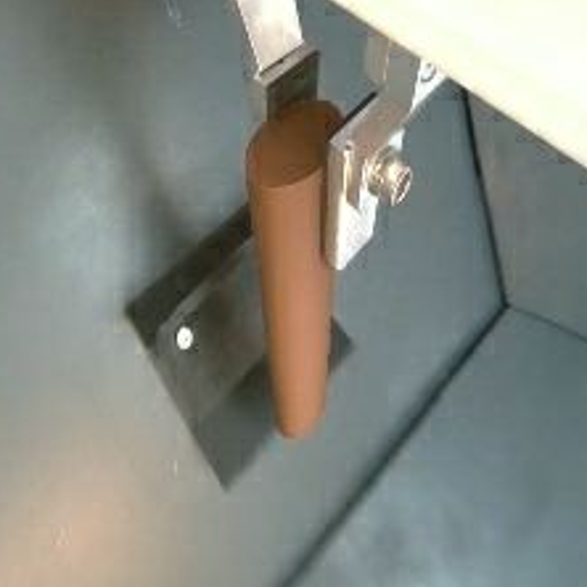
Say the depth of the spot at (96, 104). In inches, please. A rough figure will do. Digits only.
9
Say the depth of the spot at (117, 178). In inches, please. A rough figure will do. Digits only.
10
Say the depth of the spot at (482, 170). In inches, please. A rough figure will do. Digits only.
16
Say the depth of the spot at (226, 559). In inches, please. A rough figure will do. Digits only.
13
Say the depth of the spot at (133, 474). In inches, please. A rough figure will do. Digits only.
11
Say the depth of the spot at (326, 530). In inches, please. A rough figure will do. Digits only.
14
